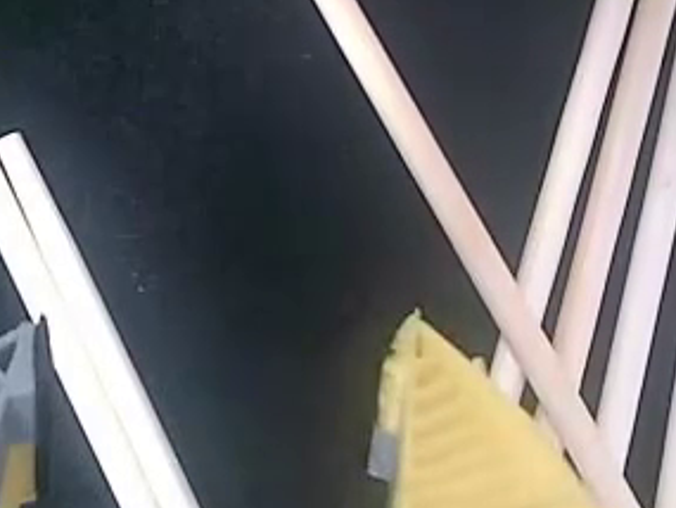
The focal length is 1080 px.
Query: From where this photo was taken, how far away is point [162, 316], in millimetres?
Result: about 172 millimetres
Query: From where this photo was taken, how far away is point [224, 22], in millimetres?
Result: about 173 millimetres
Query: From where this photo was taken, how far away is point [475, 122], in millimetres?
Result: about 179 millimetres
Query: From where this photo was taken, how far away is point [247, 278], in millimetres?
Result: about 174 millimetres
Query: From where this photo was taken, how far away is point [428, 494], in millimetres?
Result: about 105 millimetres
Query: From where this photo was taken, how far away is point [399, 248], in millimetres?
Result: about 177 millimetres
